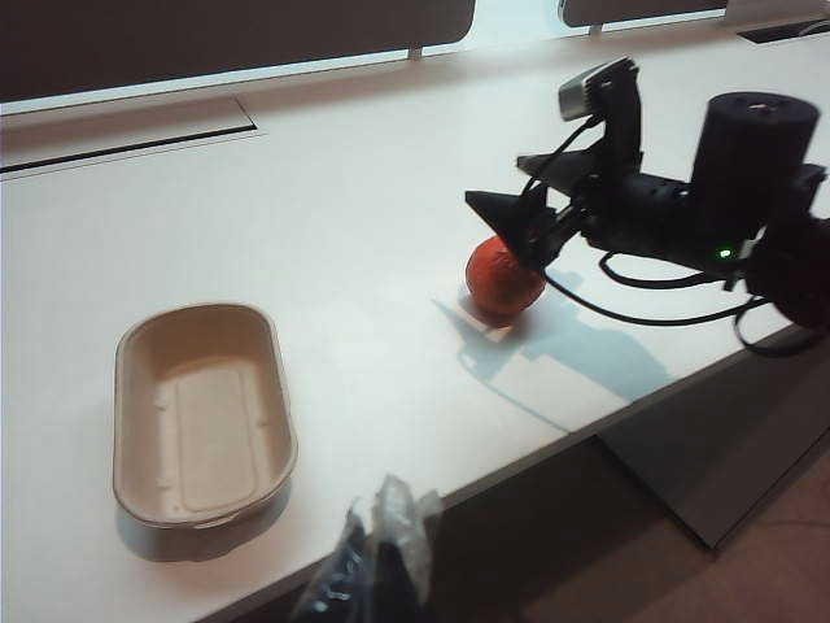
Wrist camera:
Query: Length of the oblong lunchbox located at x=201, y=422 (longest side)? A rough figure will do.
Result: approximately 18 centimetres
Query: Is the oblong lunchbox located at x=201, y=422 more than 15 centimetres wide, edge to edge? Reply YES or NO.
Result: NO
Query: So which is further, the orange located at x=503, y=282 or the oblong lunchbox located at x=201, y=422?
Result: the orange
